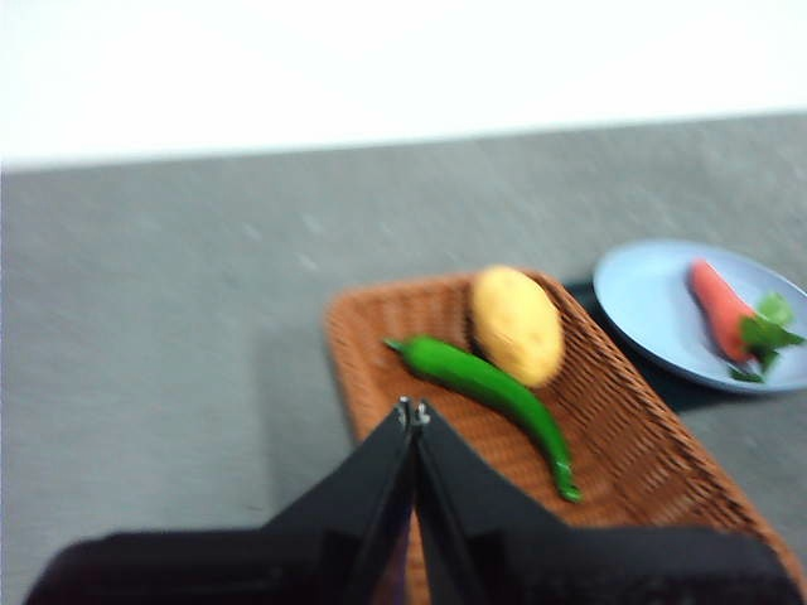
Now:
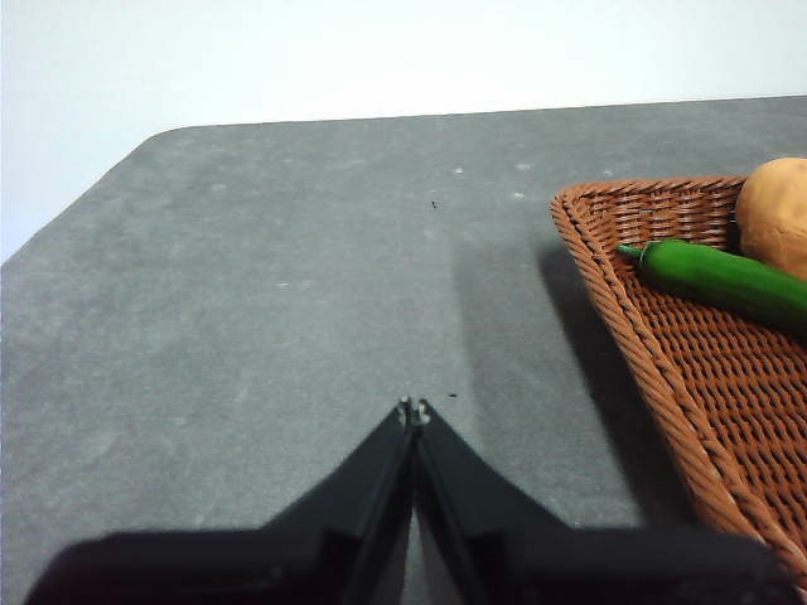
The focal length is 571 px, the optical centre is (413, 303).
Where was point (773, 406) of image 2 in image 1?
hidden
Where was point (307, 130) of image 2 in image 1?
[89, 174]
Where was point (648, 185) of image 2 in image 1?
[405, 289]
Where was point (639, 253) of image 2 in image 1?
[400, 349]
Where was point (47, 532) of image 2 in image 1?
out of view
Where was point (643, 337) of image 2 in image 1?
hidden
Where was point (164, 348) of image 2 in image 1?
out of view
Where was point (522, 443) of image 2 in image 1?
hidden
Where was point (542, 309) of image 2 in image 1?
[326, 398]
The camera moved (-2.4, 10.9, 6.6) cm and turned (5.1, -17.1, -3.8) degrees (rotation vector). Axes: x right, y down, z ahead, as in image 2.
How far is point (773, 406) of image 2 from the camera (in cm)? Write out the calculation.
Same point in image 1: hidden, so can't triangulate
Estimated depth ≈ 27.5 cm
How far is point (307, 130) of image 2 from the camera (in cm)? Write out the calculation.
Same point in image 1: (89, 174)
Lens distortion: small
Corrected for the turn = (89, 174) rotated by (-5.1, 17.1, 3.8) degrees = (296, 224)
Shift in y = 224 − 130 = 94 px
Pixels from centre = 224 − 303 = -79 px
Depth = (focal length × move down − pixels from centre × move ahead) ÷ shift = (571 × 10.9 − (-79) × 6.6) ÷ 94 = (6223.9 − (-521.4)) ÷ 94 = 6745.3 ÷ 94 = 71.8 cm
